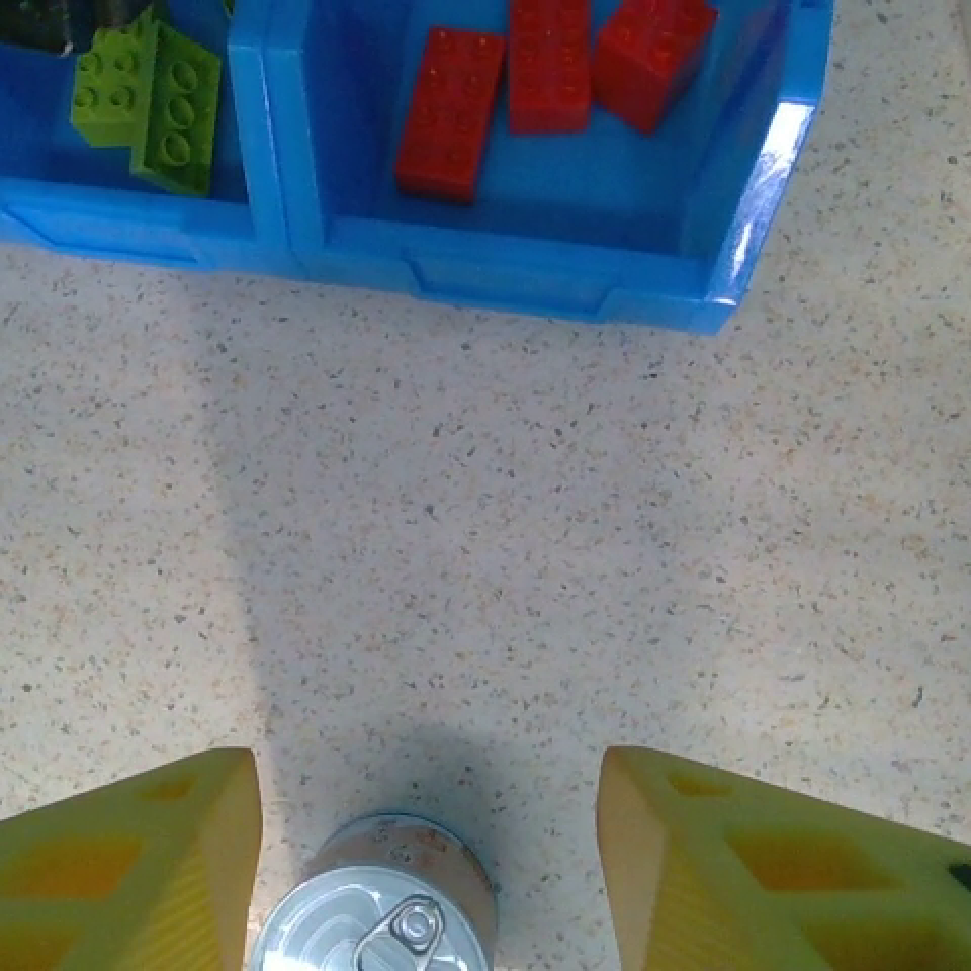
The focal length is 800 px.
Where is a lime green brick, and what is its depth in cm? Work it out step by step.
Pixel: (172, 152)
Edges: (148, 106), (215, 112)
Size in pixels = √((215 - 148)² + (112 - 106)²) = 67 px
Actual size ≈ 2.8 cm
Distance from the camera = focal length · actual size / size in pixels = 800 · 2.8 / 67 = 33.4 cm
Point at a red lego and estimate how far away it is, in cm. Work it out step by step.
Pixel: (446, 130)
Edges: (410, 105), (487, 122)
Size in pixels = √((487 - 410)² + (122 - 105)²) = 79 px
Actual size ≈ 3.1 cm
Distance from the camera = focal length · actual size / size in pixels = 800 · 3.1 / 79 = 31.4 cm
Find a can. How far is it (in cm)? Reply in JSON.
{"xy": [393, 895], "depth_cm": 24.0}
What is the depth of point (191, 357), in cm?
33.4
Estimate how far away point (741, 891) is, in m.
0.06
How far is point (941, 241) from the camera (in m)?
0.30
